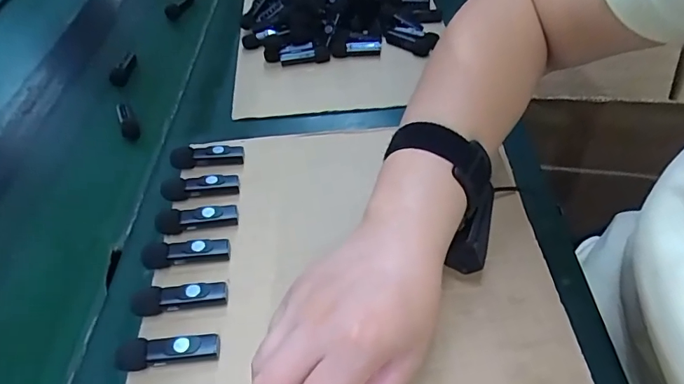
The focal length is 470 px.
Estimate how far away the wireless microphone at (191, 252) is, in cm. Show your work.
Edges: (141, 256), (230, 251)
Actual span parallel to the image plane ≈ 6.8 cm
Span in the image = sqrt((230 - 141)^2 + (256 - 251)^2) = 89 px
Distance = focal length * actual span / span in the image = 470 * 6.8 / 89 = 35.9 cm
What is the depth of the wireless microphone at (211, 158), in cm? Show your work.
Edges: (169, 158), (244, 155)
Actual span parallel to the image plane ≈ 6.8 cm
Span in the image = sqrt((244 - 169)^2 + (158 - 155)^2) = 75 px
Distance = focal length * actual span / span in the image = 470 * 6.8 / 75 = 42.6 cm
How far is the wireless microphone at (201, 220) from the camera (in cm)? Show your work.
Edges: (154, 223), (238, 216)
Actual span parallel to the image plane ≈ 6.7 cm
Span in the image = sqrt((238 - 154)^2 + (223 - 216)^2) = 84 px
Distance = focal length * actual span / span in the image = 470 * 6.7 / 84 = 37.5 cm
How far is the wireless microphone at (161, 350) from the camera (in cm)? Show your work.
Edges: (115, 358), (220, 341)
Actual span parallel to the image plane ≈ 6.9 cm
Span in the image = sqrt((220 - 115)^2 + (358 - 341)^2) = 106 px
Distance = focal length * actual span / span in the image = 470 * 6.9 / 106 = 30.6 cm
